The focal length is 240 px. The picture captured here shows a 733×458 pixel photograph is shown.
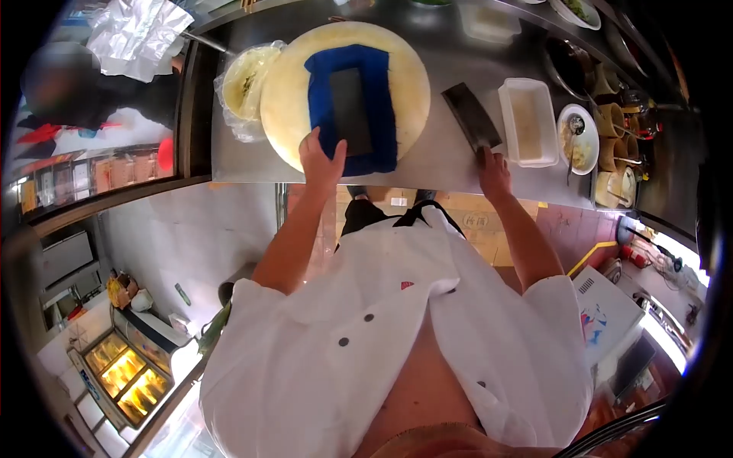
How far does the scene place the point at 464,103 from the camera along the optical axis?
1.874 ft

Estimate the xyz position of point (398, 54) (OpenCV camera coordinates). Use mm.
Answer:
(102, -428, 494)

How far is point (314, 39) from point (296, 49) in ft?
0.192

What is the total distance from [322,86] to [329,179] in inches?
10.51

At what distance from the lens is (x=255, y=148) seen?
70.6 centimetres

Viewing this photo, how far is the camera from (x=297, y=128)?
585 mm

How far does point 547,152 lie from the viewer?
0.566 meters

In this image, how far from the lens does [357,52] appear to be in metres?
0.498

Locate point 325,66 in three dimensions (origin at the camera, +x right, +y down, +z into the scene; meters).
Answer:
(-0.087, -0.397, 0.515)

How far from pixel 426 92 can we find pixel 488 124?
0.217 m

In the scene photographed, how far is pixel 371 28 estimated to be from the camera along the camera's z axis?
0.490m

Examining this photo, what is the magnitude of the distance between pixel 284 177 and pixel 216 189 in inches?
45.84

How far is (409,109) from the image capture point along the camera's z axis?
53.6 cm

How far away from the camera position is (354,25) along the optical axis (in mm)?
496

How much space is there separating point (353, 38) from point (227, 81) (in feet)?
1.309

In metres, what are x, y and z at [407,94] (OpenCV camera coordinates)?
(0.123, -0.312, 0.522)

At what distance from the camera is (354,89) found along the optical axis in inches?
20.05
